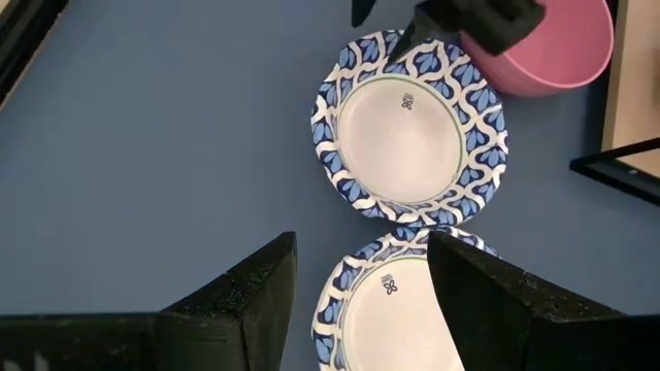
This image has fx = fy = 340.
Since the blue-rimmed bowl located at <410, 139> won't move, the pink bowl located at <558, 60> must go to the left in the image to meet it.
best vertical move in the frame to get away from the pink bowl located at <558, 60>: down
